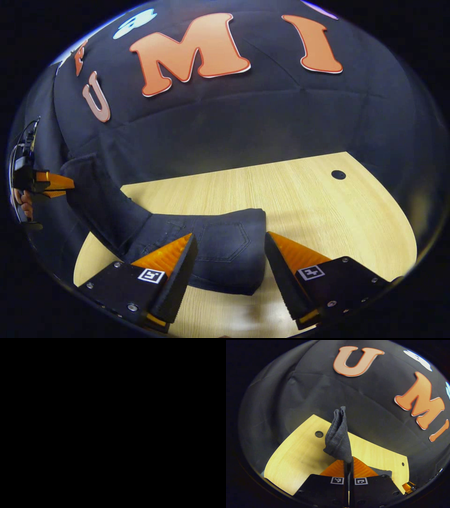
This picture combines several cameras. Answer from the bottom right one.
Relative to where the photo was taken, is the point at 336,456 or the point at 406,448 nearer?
the point at 336,456

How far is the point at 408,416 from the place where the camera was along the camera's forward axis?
0.302 meters

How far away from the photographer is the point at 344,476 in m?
0.071

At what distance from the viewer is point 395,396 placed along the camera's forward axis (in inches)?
11.47

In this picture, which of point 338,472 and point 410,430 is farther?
point 410,430

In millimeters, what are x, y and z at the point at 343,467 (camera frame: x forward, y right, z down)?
(98, 6, 77)

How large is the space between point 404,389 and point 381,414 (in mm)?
235

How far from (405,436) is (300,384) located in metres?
0.934

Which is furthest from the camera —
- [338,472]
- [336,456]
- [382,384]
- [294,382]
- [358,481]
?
[294,382]

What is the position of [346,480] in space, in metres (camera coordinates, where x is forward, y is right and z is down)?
(0.062, 0.007, 0.074)

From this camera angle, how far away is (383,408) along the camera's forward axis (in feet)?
1.229

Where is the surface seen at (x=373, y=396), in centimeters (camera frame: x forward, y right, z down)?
(36.5, 19.9, -18.2)

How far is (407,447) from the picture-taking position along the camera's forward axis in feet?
1.395

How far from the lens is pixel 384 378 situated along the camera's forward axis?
0.270 m

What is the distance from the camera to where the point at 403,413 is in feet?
1.032

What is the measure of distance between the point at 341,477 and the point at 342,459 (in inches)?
2.27

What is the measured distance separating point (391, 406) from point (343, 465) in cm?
42.7

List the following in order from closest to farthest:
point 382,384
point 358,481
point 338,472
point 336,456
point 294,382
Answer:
1. point 358,481
2. point 338,472
3. point 336,456
4. point 382,384
5. point 294,382

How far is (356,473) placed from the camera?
3.05 inches

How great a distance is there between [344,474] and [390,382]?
46.2 cm

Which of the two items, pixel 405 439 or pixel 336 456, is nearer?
pixel 336 456

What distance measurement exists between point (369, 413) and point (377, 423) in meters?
0.101

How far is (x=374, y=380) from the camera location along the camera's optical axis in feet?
0.996
